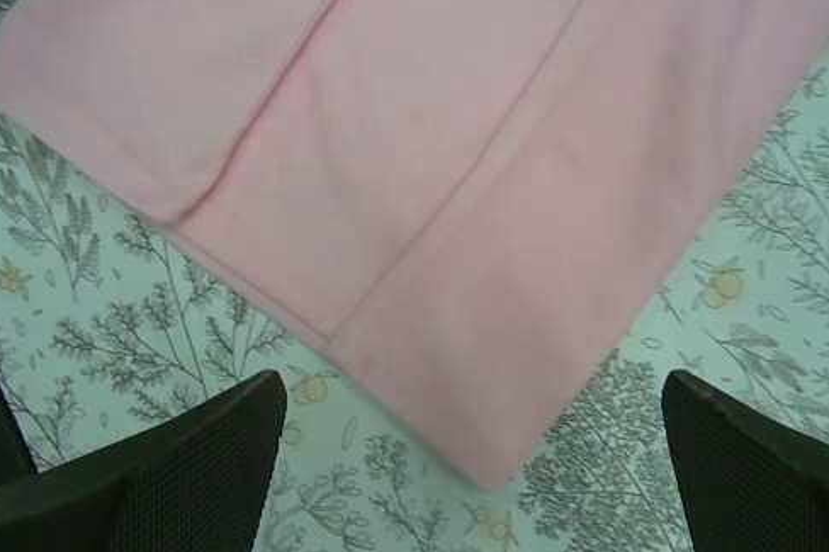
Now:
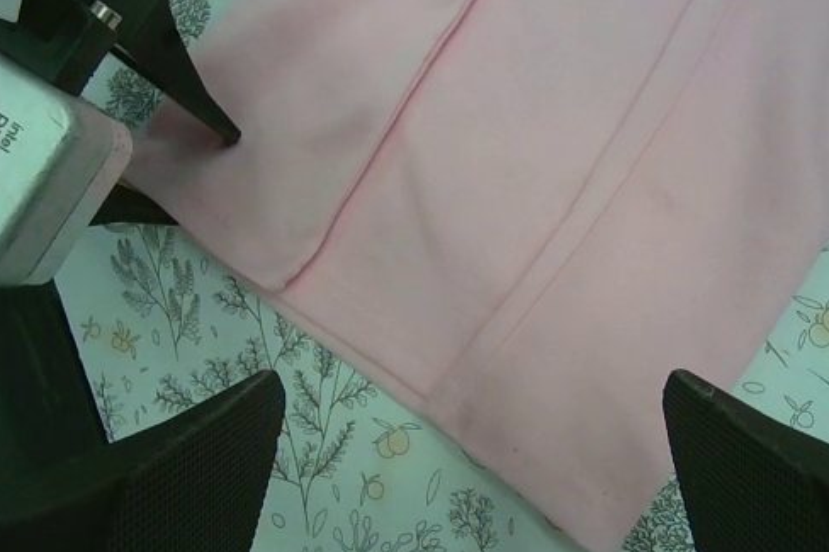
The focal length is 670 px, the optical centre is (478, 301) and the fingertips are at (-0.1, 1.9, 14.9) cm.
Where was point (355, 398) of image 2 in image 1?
[270, 345]
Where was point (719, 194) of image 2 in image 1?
[627, 156]
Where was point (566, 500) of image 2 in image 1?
[469, 442]
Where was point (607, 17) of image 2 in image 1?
out of view
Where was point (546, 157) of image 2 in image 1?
[456, 102]
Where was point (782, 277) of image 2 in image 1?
[674, 239]
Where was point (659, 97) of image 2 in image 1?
[573, 53]
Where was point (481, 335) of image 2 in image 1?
[386, 280]
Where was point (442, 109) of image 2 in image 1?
[351, 40]
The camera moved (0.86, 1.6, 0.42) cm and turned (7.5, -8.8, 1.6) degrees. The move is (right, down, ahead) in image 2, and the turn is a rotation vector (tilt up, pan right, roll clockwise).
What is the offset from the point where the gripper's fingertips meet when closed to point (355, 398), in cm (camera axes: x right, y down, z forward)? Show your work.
Same point in image 1: (270, 345)
Lens distortion: small
With the camera's turn undone = (270, 345) rotated by (-7.5, 8.8, -1.6) degrees = (378, 436)
Shift in y = 436 - 398 = 38 px
Pixels from centre = 436 - 301 = 135 px
Depth = (focal length * move down - pixels from centre * move ahead) / shift = (670 * 1.6 - 135 * 0.42) / 38 = (1072 - 56.7) / 38 = 1015.3 / 38 = 26.7 cm
Right of the camera = (x - centre x) * depth / focal length = (355 - 478) * 26.7 / 670 = -4.9 cm
Down from the camera = (y - centre y) * depth / focal length = (398 - 301) * 26.7 / 670 = 3.9 cm
Offset = (right, down, depth) - fingertips = (-4.9, 3.9, 26.7) - (-0.1, 1.9, 14.9) = (-4.8, 2.0, 11.8) cm
Between the fingers? no
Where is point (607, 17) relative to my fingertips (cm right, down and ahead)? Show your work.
Same point in image 1: out of view, so can't triangulate
Depth: about 26.7 cm
Right of the camera = (x - centre x) * depth / focal length = (607 - 478) * 26.7 / 670 = 5.1 cm
Down from the camera = (y - centre y) * depth / focal length = (17 - 301) * 26.7 / 670 = -11.3 cm
Offset = (right, down, depth) - fingertips = (5.1, -11.3, 26.7) - (-0.1, 1.9, 14.9) = (5.2, -13.2, 11.8) cm
Between the fingers? no
